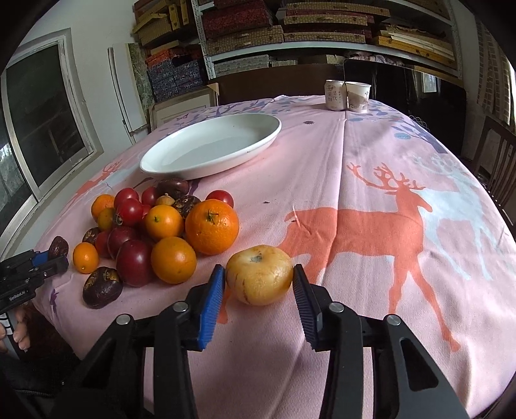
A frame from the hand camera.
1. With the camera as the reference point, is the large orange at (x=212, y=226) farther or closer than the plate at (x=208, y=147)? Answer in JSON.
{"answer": "closer"}
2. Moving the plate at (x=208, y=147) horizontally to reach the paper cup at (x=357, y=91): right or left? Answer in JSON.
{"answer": "right"}
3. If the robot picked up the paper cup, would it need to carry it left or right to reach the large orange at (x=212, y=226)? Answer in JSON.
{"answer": "left"}
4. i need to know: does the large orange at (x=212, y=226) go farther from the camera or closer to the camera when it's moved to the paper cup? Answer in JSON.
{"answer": "farther"}
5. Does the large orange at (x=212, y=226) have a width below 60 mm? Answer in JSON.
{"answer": true}
